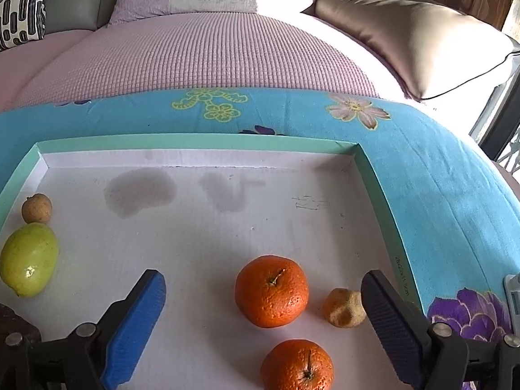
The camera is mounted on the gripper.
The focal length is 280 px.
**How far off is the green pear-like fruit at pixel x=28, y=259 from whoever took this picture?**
Roughly 11.9 centimeters.

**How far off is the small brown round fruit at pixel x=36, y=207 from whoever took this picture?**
Roughly 15.6 centimeters.

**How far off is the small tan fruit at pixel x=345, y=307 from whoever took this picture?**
Roughly 13.6 centimeters.

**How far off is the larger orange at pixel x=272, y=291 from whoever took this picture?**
Roughly 12.9 centimeters.

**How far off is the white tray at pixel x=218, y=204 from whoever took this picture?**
Roughly 20.0 centimeters.

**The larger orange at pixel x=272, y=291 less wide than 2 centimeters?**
No.

